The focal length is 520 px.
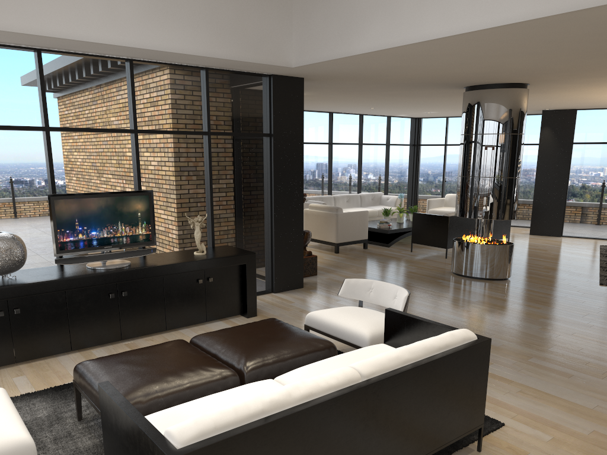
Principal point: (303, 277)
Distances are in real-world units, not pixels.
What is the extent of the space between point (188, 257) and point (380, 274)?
11.4 feet

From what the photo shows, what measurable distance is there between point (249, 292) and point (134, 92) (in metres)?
2.41

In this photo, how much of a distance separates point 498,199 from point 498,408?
4.32 m

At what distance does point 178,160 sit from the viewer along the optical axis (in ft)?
19.2

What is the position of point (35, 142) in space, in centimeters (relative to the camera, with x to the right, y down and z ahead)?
(-253, -128, 494)

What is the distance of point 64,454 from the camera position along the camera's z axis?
321 cm

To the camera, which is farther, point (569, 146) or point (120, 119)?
point (569, 146)

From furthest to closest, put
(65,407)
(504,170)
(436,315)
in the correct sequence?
(504,170) > (436,315) > (65,407)

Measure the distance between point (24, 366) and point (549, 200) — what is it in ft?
35.8

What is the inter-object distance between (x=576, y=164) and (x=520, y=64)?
683 cm

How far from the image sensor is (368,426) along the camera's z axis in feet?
8.30

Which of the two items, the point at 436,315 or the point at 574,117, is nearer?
the point at 436,315

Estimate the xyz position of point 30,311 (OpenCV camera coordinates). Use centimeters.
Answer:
(-237, 30, 454)

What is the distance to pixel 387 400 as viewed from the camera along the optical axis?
8.48 feet

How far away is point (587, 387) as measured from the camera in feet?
13.7

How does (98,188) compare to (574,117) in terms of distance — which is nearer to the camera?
(98,188)

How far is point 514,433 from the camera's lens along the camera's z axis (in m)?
3.49

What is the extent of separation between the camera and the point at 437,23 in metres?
4.29

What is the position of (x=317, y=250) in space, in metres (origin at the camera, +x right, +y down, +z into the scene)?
(0.27, -0.51, 9.96)

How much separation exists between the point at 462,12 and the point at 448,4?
6.2 inches

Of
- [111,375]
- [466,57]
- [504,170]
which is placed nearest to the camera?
[111,375]

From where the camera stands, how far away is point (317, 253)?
9.67 meters

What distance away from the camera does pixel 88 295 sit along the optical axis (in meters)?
4.82
